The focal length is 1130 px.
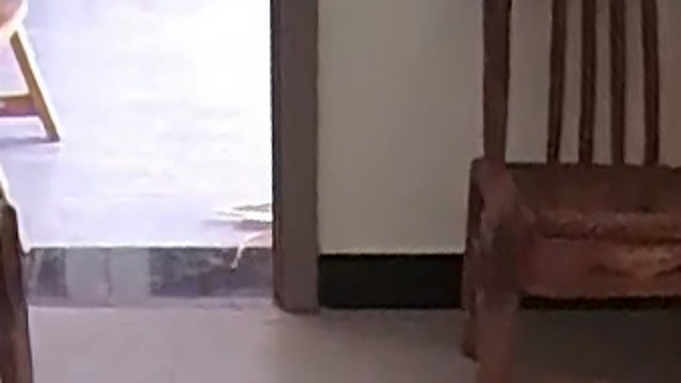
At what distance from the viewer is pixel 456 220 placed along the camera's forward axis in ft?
6.590

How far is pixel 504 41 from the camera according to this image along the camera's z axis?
152.3cm

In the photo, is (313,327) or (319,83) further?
(313,327)

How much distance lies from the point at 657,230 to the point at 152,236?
1391 millimetres

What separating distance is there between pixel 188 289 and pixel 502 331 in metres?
0.926

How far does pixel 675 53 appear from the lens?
1.607m

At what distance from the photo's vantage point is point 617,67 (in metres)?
1.600

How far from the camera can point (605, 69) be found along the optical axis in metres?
1.586

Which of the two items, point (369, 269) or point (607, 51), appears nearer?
point (607, 51)

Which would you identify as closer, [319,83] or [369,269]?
[319,83]

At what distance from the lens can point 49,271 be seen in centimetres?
226.1

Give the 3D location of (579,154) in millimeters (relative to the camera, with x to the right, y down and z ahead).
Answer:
(342, -53, 1631)

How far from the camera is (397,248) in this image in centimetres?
201.6

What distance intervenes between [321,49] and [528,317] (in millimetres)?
483

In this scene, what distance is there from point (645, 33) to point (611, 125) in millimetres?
137

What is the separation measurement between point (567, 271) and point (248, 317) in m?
0.631

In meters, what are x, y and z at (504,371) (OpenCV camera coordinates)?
(0.230, 0.253, 1.600)

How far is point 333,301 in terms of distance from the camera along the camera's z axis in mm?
2096

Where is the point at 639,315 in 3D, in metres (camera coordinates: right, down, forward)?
(0.447, 0.185, 1.707)

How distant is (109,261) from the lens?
7.737ft

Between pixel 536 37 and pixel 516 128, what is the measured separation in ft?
0.450
